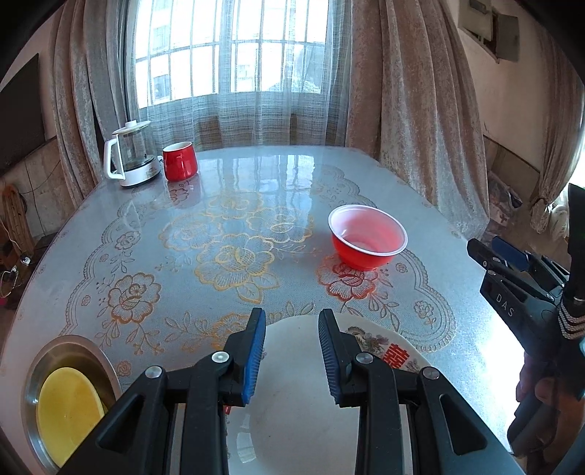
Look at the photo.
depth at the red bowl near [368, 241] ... 350 mm
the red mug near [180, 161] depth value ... 463 mm
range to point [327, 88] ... 827 mm
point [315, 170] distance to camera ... 577 mm
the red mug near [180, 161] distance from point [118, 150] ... 190 mm
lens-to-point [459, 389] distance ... 171 mm
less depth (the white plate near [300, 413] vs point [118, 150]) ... the white plate near [300, 413]
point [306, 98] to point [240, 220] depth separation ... 478 mm
